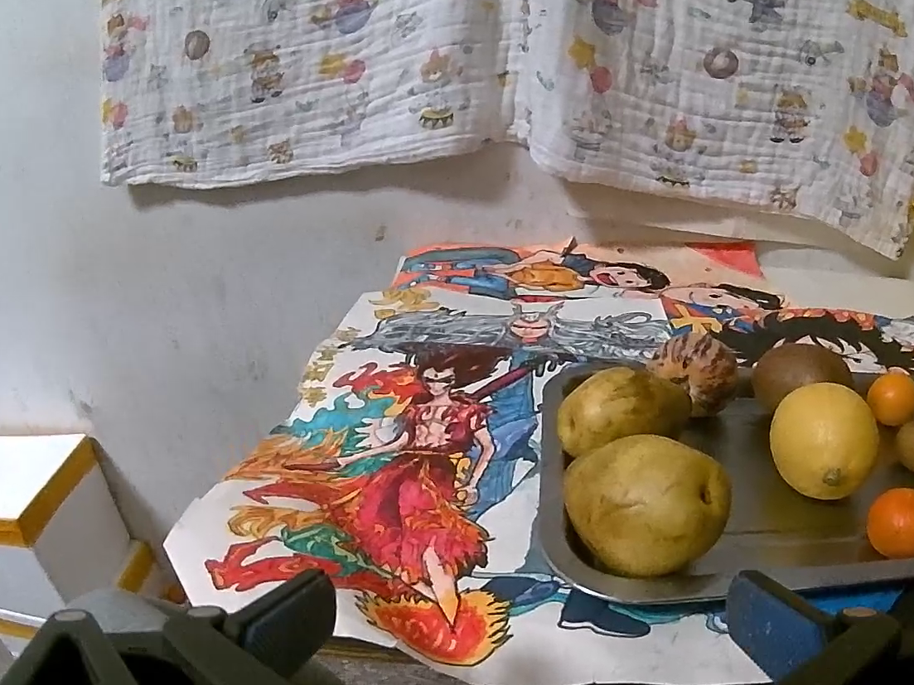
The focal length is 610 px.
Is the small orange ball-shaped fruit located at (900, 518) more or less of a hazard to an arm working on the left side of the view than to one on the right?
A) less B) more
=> A) less
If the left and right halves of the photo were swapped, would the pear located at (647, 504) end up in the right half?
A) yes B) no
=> B) no
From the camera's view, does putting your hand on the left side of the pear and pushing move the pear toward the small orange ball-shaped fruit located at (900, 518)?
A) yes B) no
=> A) yes
